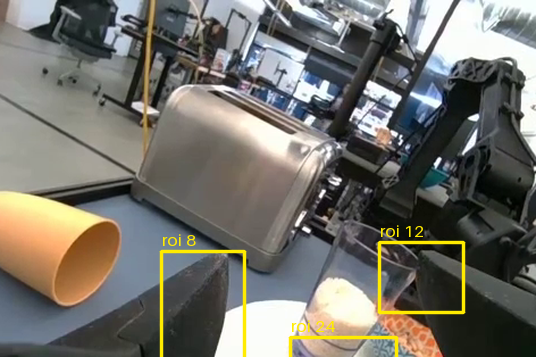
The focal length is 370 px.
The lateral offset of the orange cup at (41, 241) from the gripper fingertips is 21.0 centimeters to the left.
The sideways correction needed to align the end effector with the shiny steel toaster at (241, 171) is 7.6 centimeters to the left.
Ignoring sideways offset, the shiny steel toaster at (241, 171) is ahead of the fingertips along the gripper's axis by 39.6 centimeters.
